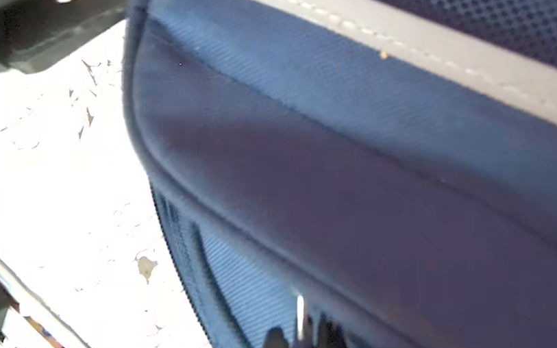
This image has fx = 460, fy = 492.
- Please tell me the depth of pixel (55,309) as seen from the camera. Give it in millimeters.
- Around 329 mm
- Now find how far pixel (46,119) is from pixel (55,309). Give it in millimeters.
- Around 119 mm
- So is pixel (107,167) further from the camera than 400 mm, would you say? Return a boolean.
- False
- How far is pixel (138,323) to pixel (30,196) in millimeters?
- Around 105 mm
- How far does the camera sit from pixel (30,196) in millimeters?
- Around 316 mm
- 500 mm — is pixel (46,119) closer than that to the camera? Return a boolean.
- True
